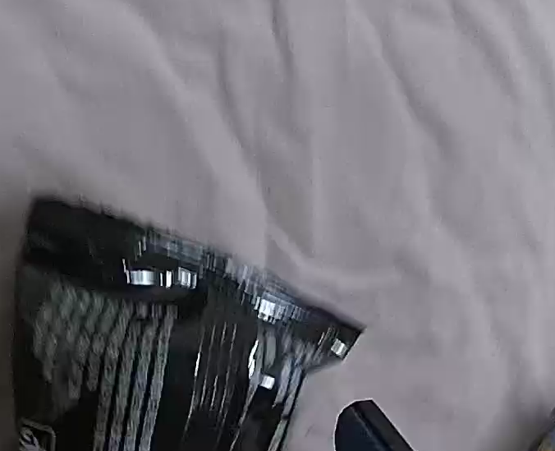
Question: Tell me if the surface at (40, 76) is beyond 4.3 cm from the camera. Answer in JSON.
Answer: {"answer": true}

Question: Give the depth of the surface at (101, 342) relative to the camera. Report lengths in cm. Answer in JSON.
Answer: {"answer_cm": 10.2}

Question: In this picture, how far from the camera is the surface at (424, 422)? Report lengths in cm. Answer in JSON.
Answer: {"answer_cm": 16.2}

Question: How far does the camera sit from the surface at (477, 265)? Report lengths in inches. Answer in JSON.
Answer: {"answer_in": 6.4}

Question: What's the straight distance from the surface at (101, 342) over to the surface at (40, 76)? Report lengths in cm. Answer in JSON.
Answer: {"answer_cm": 6.1}

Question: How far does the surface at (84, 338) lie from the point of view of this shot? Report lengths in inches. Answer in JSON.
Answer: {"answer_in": 3.9}

